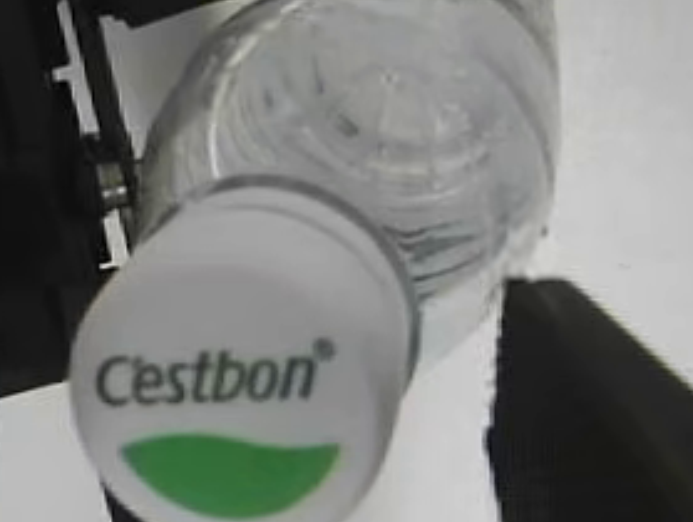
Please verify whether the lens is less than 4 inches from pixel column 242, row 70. no
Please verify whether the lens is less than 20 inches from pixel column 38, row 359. yes
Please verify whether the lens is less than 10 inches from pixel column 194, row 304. yes
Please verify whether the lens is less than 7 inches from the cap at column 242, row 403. yes
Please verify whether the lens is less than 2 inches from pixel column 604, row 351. no
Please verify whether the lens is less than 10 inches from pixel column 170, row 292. yes
